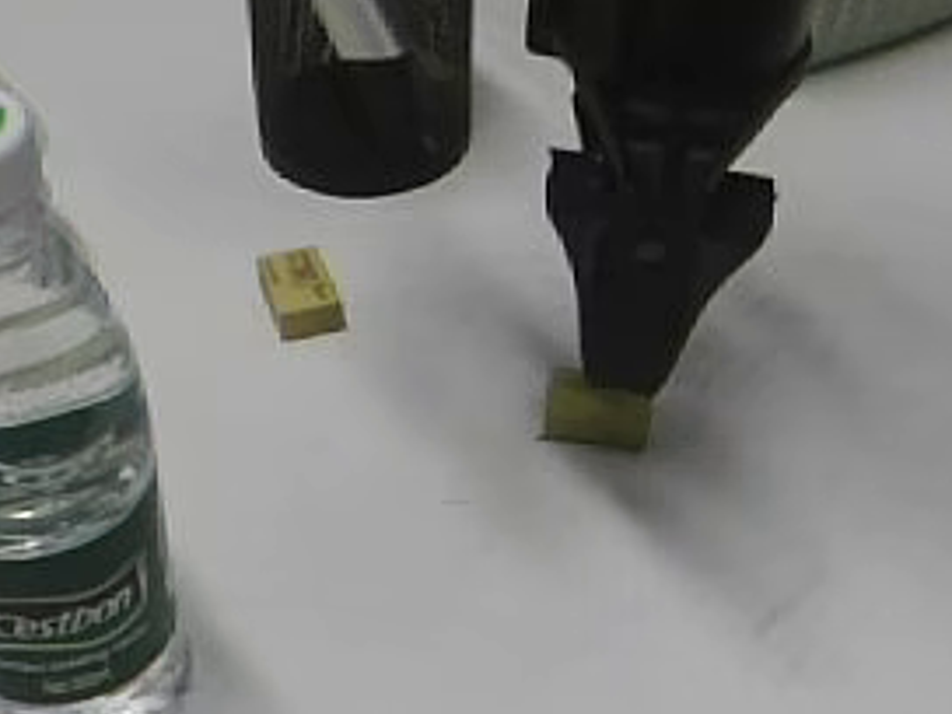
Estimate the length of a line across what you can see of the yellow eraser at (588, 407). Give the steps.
Real size ~ 3.1 cm
Opposite edges: (546, 402), (650, 416)
Size in the image = sqrt((650 - 546)**2 + (416 - 402)**2) = 105 px
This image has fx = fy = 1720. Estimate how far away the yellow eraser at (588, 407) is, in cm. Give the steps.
Distance = focal length * real size / size in the image = 1720 * 3.1 / 105 = 50.8 cm
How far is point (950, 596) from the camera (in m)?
0.465
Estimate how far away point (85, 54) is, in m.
0.682
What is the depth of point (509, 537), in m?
0.488
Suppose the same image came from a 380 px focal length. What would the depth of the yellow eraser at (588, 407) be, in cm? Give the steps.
Distance = focal length * real size / size in the image = 380 * 3.1 / 105 = 11.2 cm
